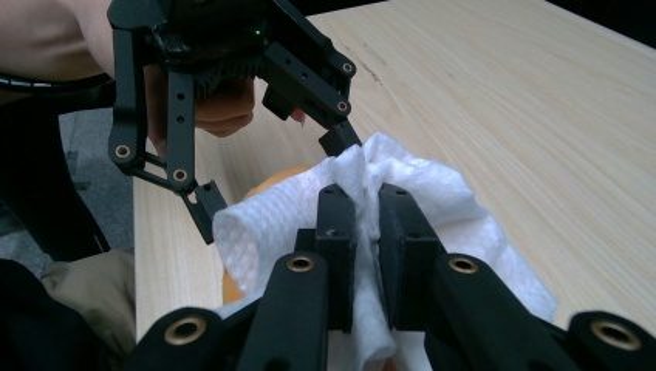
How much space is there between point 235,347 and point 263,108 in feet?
1.024

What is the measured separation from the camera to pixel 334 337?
0.082m

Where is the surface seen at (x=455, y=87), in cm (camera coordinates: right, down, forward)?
(13.9, -10.7, 36.5)

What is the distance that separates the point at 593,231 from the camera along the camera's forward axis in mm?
240

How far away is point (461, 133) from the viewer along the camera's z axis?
1.032ft

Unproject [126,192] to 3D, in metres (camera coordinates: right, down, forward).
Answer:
(-0.704, 0.025, 1.168)

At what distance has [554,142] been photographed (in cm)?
30.2

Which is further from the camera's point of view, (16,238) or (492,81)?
(16,238)

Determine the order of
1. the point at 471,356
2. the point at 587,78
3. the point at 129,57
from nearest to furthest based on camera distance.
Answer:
the point at 471,356 → the point at 129,57 → the point at 587,78

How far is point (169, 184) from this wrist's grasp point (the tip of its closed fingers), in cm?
7.6

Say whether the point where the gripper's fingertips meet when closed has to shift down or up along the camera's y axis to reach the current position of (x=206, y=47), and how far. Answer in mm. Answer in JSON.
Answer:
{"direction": "up", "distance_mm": 67}

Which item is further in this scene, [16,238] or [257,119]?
[16,238]

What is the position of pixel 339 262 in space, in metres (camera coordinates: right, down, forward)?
(0.003, 0.017, 0.074)

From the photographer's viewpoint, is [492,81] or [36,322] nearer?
[36,322]

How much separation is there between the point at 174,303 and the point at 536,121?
1.138 feet

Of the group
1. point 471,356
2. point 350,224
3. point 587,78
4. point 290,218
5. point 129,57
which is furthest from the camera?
point 587,78

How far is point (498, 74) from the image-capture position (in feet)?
1.243

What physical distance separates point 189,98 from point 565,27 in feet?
1.713

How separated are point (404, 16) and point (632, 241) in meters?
0.398

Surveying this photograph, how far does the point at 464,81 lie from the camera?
372mm

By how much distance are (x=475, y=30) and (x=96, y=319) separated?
545 mm

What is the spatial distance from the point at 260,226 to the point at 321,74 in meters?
0.102

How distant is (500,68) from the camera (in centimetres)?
38.7

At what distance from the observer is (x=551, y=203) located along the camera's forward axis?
0.257 meters

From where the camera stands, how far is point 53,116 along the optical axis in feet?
1.141

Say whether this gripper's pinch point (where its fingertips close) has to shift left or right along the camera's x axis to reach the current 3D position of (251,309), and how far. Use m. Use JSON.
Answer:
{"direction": "left", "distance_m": 0.024}

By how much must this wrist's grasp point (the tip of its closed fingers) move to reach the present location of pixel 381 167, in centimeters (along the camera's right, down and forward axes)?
(1.0, -1.3, 0.7)
